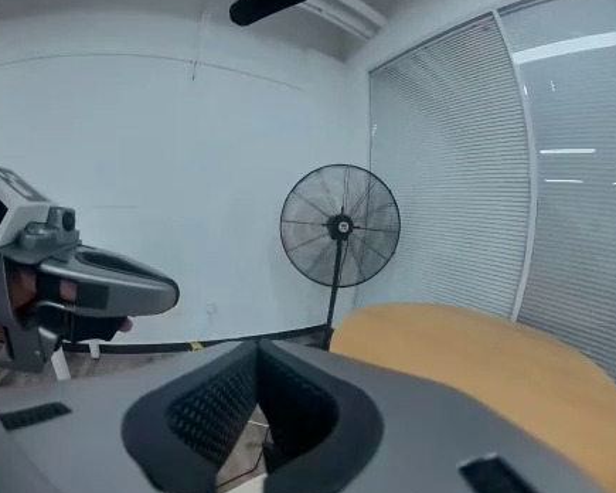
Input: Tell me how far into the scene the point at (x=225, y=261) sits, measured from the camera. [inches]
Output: 59.3 inches
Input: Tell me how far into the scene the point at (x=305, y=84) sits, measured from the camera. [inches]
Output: 62.4 inches
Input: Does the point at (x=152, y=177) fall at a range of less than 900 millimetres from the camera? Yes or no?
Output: no
